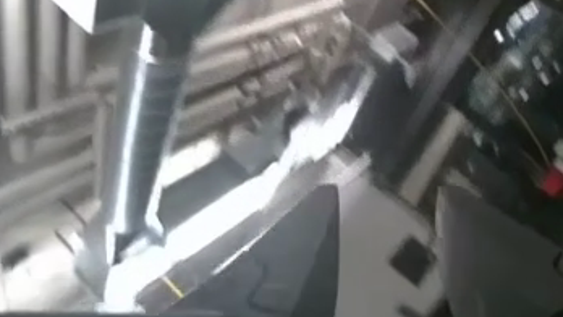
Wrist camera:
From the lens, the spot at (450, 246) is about 4 in away.
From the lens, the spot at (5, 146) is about 104 in away.
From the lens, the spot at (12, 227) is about 124 in away.
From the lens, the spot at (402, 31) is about 187 in away.
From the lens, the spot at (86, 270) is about 144 in away.
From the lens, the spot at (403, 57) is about 187 in away.
